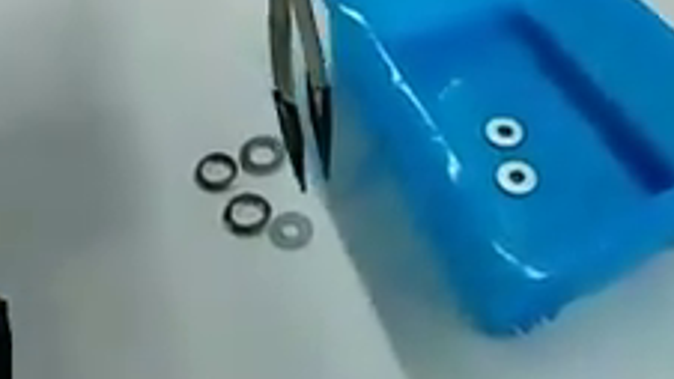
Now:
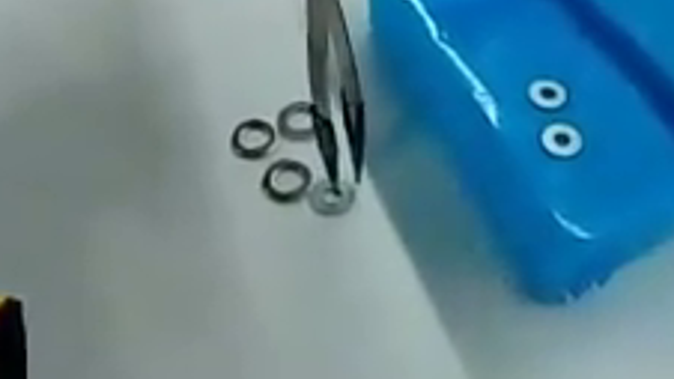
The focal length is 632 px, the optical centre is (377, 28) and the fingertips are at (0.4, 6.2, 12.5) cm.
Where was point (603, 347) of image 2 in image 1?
out of view
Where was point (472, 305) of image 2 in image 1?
[426, 339]
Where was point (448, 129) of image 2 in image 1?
[405, 167]
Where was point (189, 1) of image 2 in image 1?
[157, 33]
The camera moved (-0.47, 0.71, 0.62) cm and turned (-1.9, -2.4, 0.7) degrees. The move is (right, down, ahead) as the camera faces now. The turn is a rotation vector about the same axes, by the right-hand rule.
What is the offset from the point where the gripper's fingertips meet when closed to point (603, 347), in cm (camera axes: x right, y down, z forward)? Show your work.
Same point in image 1: out of view, so can't triangulate
Depth by eye ≈ 17.2 cm
Right of the camera ≈ 7.1 cm
Down from the camera ≈ 10.1 cm
From the fingertips = (right, down, depth) - fingertips = (7.1, 10.1, 17.2) - (0.4, 6.2, 12.5) = (6.7, 3.9, 4.7) cm
Between the fingers? no
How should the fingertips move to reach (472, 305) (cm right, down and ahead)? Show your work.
Same point in image 1: (426, 339)
Lens distortion: too large to triangulate
Depth by eye ≈ 18.7 cm
Right of the camera ≈ 3.0 cm
Down from the camera ≈ 8.9 cm
From the fingertips = (right, down, depth) - fingertips = (3.0, 8.9, 18.7) - (0.4, 6.2, 12.5) = (2.6, 2.7, 6.2) cm
Between the fingers? no
